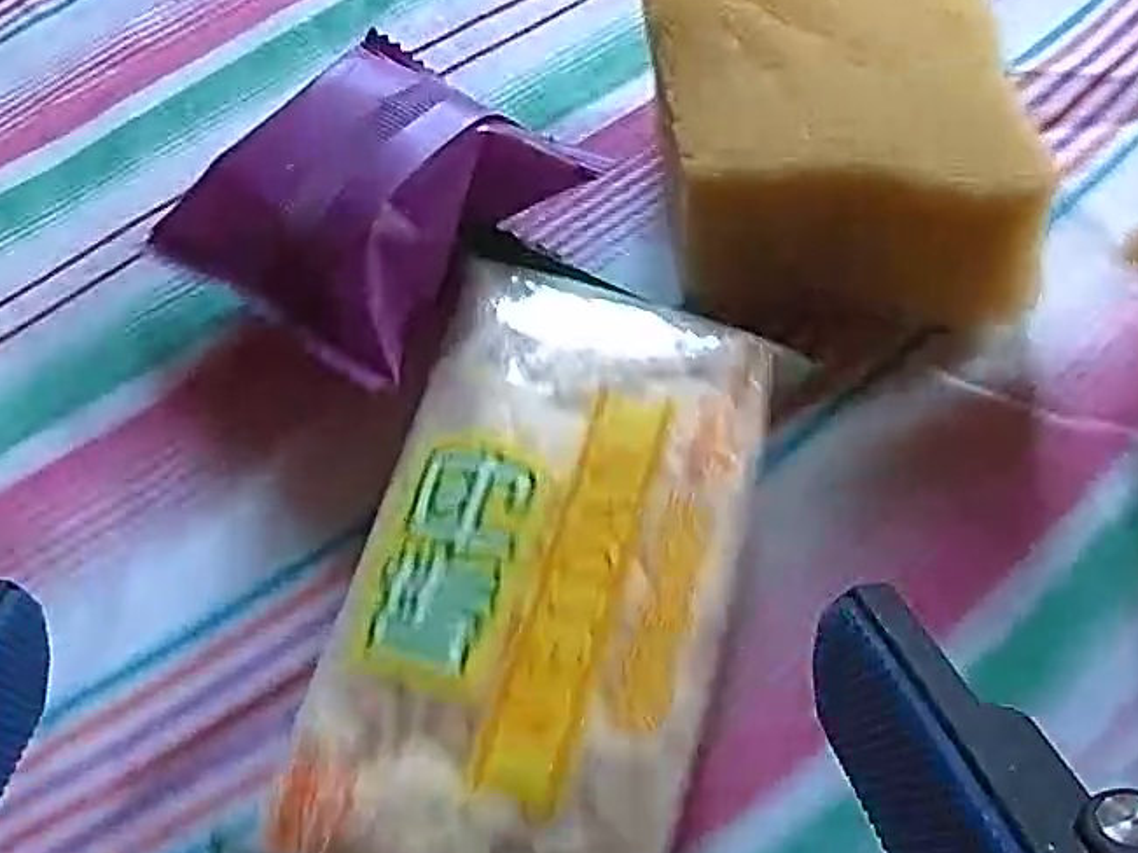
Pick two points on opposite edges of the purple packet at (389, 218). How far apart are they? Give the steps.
True size ≈ 4.0 cm
Edge pixels: (278, 110), (451, 278)
Size in pixels = √((451 − 278)² + (278 − 110)²) = 241 px
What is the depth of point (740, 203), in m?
0.158
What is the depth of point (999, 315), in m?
0.166
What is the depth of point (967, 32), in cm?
16.4
